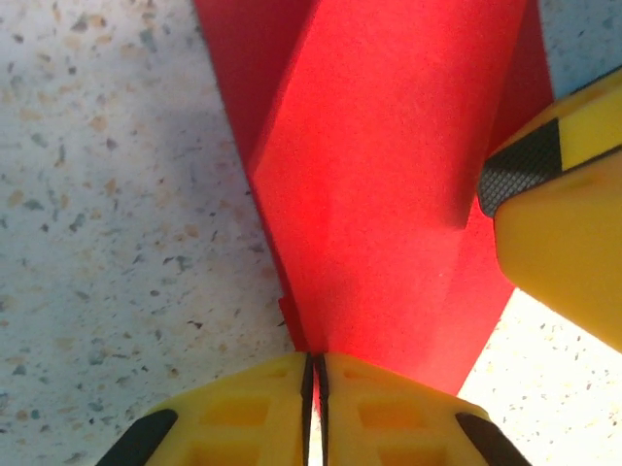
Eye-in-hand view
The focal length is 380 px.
From the fingertips, how would one move along the gripper's axes to arrive at the red sheet located at (389, 175)? Use a full sentence.
=> The three-part move needed to put the fingertips on the red sheet located at (389, 175) is 0.019 m right, 0.041 m up and 0.028 m forward.
